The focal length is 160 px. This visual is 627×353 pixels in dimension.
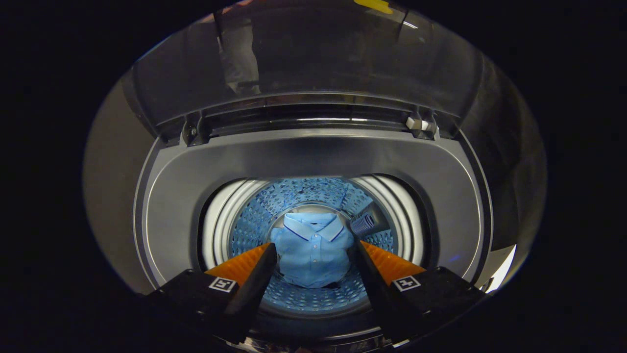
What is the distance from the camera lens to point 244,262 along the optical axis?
0.101 meters
